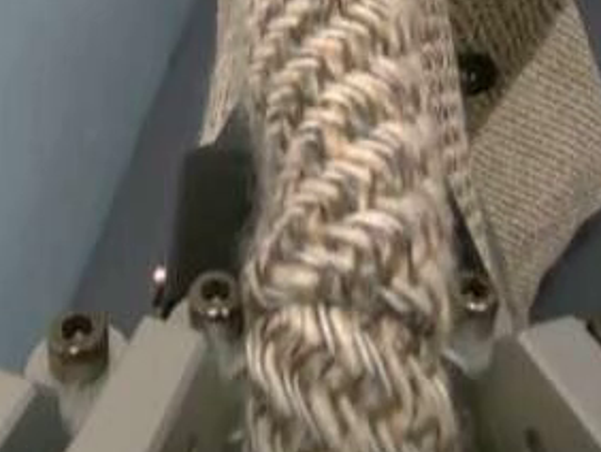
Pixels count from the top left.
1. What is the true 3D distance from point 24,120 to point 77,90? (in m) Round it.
Somewhere around 0.08 m.
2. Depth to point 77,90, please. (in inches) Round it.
27 in from the camera.
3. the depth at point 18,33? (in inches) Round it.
24 in, roughly.
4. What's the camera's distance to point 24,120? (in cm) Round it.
About 62 cm from the camera.
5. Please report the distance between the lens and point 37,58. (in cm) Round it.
63 cm from the camera.
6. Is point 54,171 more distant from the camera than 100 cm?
nope
